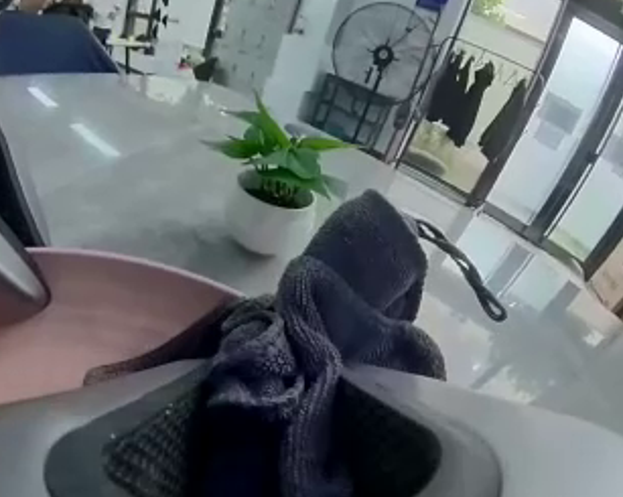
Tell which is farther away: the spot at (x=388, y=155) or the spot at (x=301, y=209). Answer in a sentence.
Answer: Looking at the spot at (x=388, y=155) and the spot at (x=301, y=209), the one further back is the spot at (x=388, y=155).
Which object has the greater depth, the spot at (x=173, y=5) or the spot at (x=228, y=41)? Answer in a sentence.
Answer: Ranking the spot at (x=173, y=5) and the spot at (x=228, y=41) by depth, the farther comes out as the spot at (x=173, y=5).
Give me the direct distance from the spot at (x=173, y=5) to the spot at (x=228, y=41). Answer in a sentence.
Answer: The estimated distance from the spot at (x=228, y=41) to the spot at (x=173, y=5) is 2.14 metres.
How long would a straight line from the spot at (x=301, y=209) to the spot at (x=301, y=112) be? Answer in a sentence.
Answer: The straight-line distance between the spot at (x=301, y=209) and the spot at (x=301, y=112) is 3.19 metres.
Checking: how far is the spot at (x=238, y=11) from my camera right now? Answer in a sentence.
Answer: Seen from the camera, the spot at (x=238, y=11) lies at a depth of 2.86 metres.
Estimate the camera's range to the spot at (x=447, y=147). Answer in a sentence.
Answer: The depth of the spot at (x=447, y=147) is 3.30 metres.
